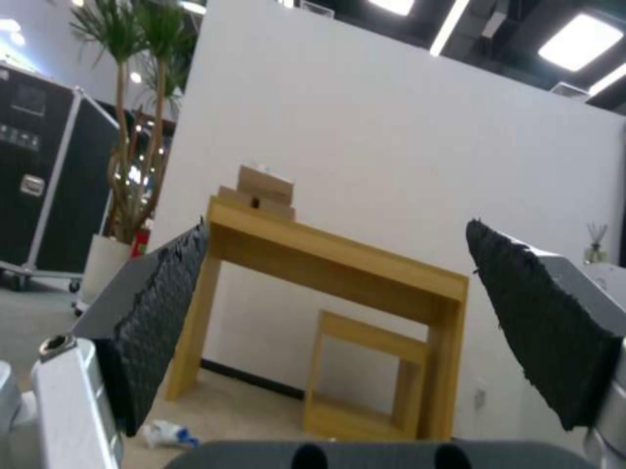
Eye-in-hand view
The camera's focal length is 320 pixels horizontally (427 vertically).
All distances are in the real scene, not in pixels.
Query: From the spot at (82, 189), how far is the spot at (8, 85)?
Result: It comes to 0.77 m.
Query: In this image, is the spot at (583, 118) over 1.1 m away from the camera? Yes or no?
Result: yes
Query: How distant is the spot at (413, 77) from the spot at (254, 43)?
Result: Estimated: 1.22 m.
Query: How far does the spot at (8, 85) lie from the point of view of this shot?
Result: The depth is 2.54 m.
Query: Would you say the spot at (413, 77) lies more than 5 m from where the camera is? Yes or no?
Result: no
Query: the depth at the spot at (82, 189)?
Result: About 2.86 m.
